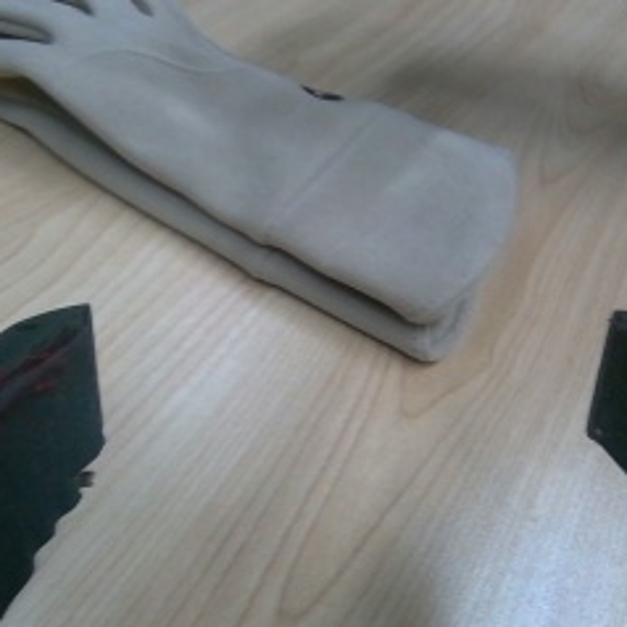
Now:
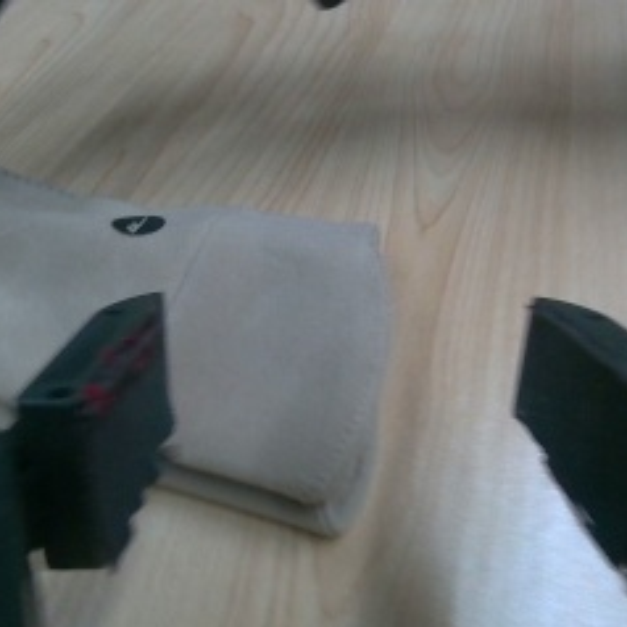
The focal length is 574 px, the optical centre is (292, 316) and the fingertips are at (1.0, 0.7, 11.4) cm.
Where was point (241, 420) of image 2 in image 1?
[374, 249]
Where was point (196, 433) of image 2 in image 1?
[336, 248]
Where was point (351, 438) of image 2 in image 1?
[464, 281]
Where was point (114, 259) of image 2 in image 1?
[299, 112]
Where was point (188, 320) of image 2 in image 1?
[347, 170]
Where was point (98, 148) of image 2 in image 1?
[274, 55]
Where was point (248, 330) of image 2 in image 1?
[394, 191]
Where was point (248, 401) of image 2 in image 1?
[379, 243]
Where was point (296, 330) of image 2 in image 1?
[430, 203]
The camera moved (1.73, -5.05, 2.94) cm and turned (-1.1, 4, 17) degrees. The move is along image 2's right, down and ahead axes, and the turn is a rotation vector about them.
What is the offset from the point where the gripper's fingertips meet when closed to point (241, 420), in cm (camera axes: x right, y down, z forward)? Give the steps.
Match in image 1: (374, 249)
Lens distortion: small
Corrected for the turn = (374, 249) rotated by (1.1, -4, -17) degrees = (310, 223)
Shift in y = 223 - 420 = -197 px
Pixels from centre = 223 - 316 = -93 px
Depth = (focal length · move down - pixels from centre · move ahead) / shift = (574 · (-5.05) - (-93) · 2.94) / (-197) = (-2898.7 - (-273.42)) / (-197) = -2625.28 / (-197) = 13.3 cm
Right of the camera = (x - centre x) · depth / focal length = (241 - 292) · 13.3 / 574 = -1.2 cm
Down from the camera = (y - centre y) · depth / focal length = (420 - 316) · 13.3 / 574 = 2.4 cm
From the fingertips = (right, down, depth) - fingertips = (-1.2, 2.4, 13.3) - (1.0, 0.7, 11.4) = (-2.2, 1.7, 1.9) cm
Between the fingers? no
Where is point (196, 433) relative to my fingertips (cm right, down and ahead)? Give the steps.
Match in image 1: (336, 248)
Lens distortion: small
Corrected for the turn = (336, 248) rotated by (1.1, -4, -17) degrees = (273, 233)
Shift in y = 233 - 433 = -200 px
Pixels from centre = 233 - 316 = -83 px
Depth = (focal length · move down - pixels from centre · move ahead) / shift = (574 · (-5.05) - (-83) · 2.94) / (-200) = (-2898.7 - (-244.02)) / (-200) = -2654.68 / (-200) = 13.3 cm
Right of the camera = (x - centre x) · depth / focal length = (196 - 292) · 13.3 / 574 = -2.2 cm
Down from the camera = (y - centre y) · depth / focal length = (433 - 316) · 13.3 / 574 = 2.7 cm
From the fingertips = (right, down, depth) - fingertips = (-2.2, 2.7, 13.3) - (1.0, 0.7, 11.4) = (-3.2, 2.0, 1.9) cm
Between the fingers? no
